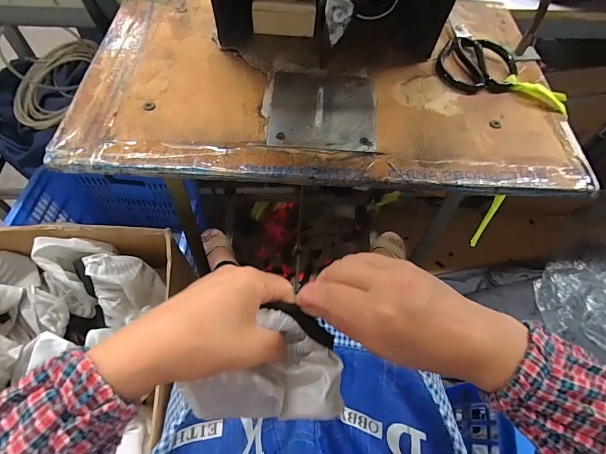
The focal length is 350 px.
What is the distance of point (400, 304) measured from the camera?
0.720ft

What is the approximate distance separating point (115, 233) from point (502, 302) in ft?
3.67

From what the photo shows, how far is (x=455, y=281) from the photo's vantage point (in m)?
1.22

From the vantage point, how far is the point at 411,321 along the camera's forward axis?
8.61 inches

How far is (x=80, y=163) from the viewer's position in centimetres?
37.7

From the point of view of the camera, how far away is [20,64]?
1.17 meters

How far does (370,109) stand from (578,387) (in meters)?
0.34

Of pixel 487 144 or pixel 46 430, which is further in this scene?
pixel 487 144

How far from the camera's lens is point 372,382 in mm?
413

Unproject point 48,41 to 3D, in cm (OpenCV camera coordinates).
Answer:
(-93.7, -68.3, 130.2)

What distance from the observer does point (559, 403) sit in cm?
22.1

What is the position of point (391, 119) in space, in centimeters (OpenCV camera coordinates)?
(10.9, -13.3, 43.5)

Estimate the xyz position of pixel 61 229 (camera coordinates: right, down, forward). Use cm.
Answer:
(-36.3, 0.3, 53.2)

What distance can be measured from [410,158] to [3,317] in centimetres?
66.9

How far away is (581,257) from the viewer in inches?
46.02

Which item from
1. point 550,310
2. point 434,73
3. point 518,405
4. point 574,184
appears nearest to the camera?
point 518,405

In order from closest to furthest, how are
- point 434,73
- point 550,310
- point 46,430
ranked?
point 46,430 < point 434,73 < point 550,310

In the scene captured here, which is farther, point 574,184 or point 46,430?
point 574,184

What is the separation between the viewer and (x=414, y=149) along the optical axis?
1.351 ft

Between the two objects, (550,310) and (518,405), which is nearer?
(518,405)

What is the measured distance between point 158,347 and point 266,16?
0.46 metres

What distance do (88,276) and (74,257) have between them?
5.3 centimetres

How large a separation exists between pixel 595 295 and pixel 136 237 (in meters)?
1.34
